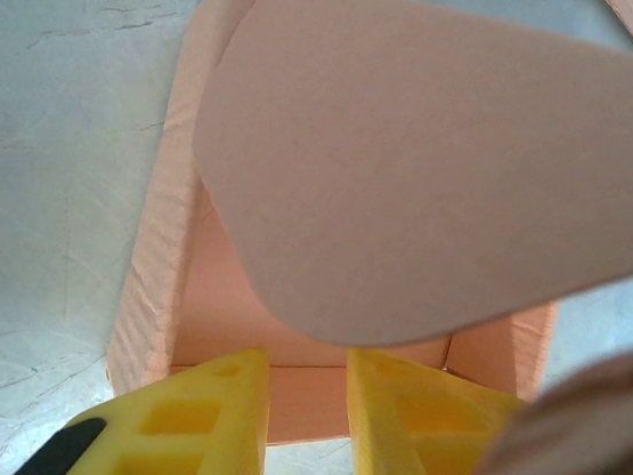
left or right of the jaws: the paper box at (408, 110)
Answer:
From what I can see, right.
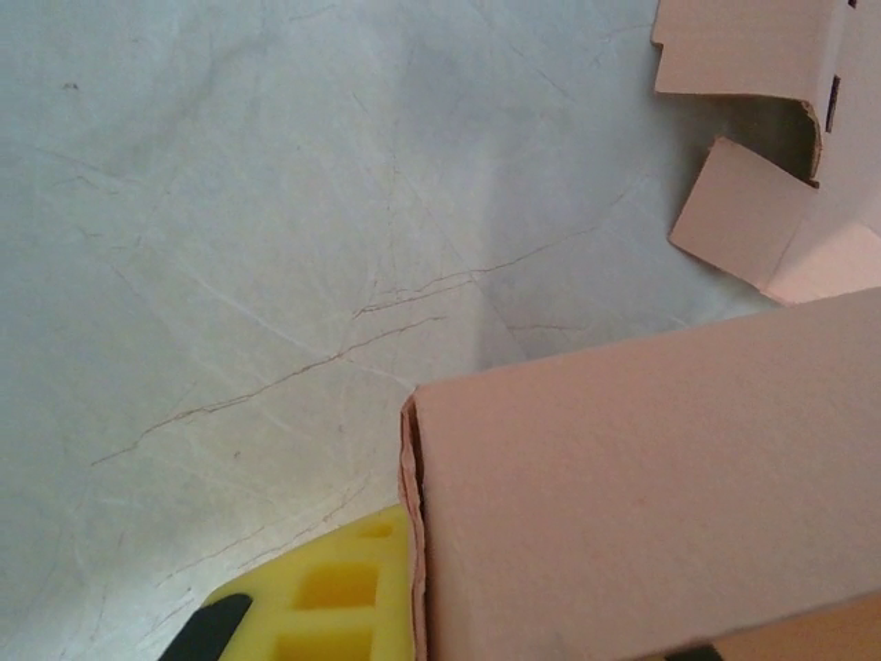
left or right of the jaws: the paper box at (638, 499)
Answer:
From what I can see, right.
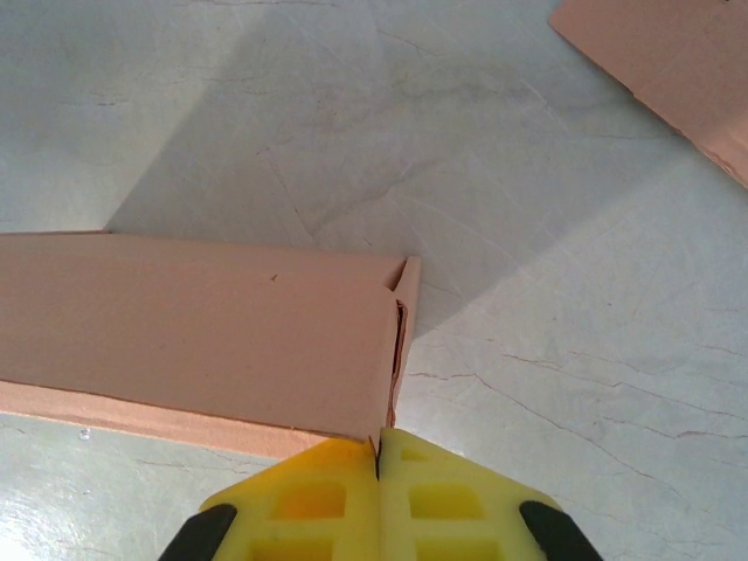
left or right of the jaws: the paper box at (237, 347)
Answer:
From what I can see, left.
